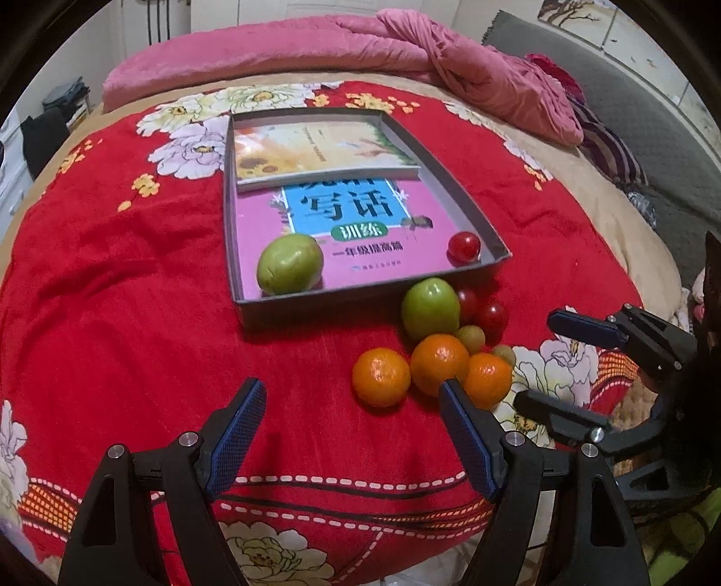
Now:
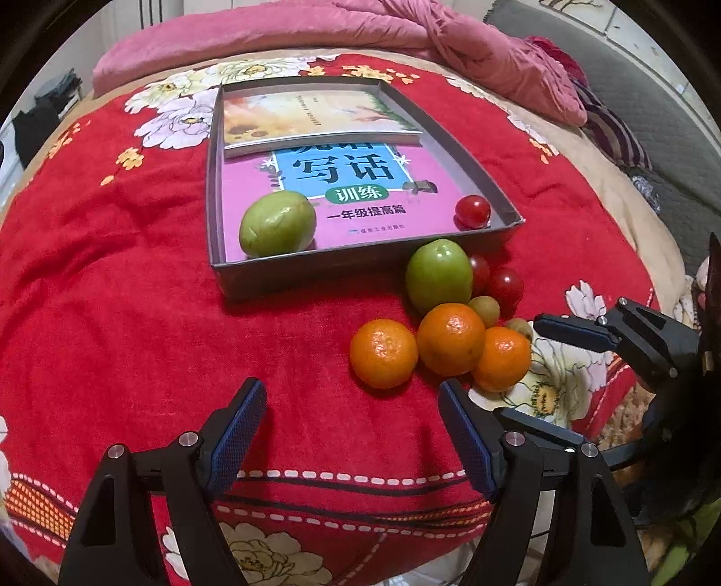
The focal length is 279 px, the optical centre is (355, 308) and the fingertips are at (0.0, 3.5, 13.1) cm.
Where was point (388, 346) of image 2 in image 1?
[384, 371]
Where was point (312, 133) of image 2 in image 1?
[319, 169]
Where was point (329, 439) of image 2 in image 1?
[333, 450]
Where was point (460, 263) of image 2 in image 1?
[449, 298]
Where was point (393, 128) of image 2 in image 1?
[393, 163]
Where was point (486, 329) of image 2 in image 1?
[470, 357]
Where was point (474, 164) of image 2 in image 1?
[467, 199]
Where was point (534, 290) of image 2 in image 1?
[520, 317]
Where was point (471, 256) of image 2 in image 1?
[459, 291]
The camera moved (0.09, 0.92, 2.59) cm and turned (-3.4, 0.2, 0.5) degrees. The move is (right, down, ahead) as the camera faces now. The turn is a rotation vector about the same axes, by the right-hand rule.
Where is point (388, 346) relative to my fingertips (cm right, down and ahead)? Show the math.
Match in image 1: (384, 371)
Lens distortion: small
With the camera's turn undone = (384, 371) rotated by (3.4, -0.2, -0.5) degrees = (383, 354)
Parallax in y = 354 − 346 = 8 px, too small to triangulate
Estimated depth ≈ 14.2 cm
Right of the camera = (x − centre x) × depth / focal length = (388 − 355) × 14.2 / 279 = 1.7 cm
Down from the camera = (y − centre y) × depth / focal length = (346 − 308) × 14.2 / 279 = 1.9 cm
Offset = (right, down, depth) − fingertips = (1.7, 1.9, 14.2) − (0.0, 3.5, 13.1) = (1.7, -1.6, 1.1) cm
Would the fingertips close on that exact spot? maybe
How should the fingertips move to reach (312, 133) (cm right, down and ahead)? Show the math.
Match in image 1: (319, 169)
Lens distortion: too large to triangulate
Estimated depth ≈ 22.3 cm
Right of the camera ≈ -4.0 cm
Down from the camera ≈ -16.5 cm
Offset = (right, down, depth) − fingertips = (-4.0, -16.5, 22.3) − (0.0, 3.5, 13.1) = (-4.0, -20.0, 9.2) cm
Would the fingertips close on that exact spot? no
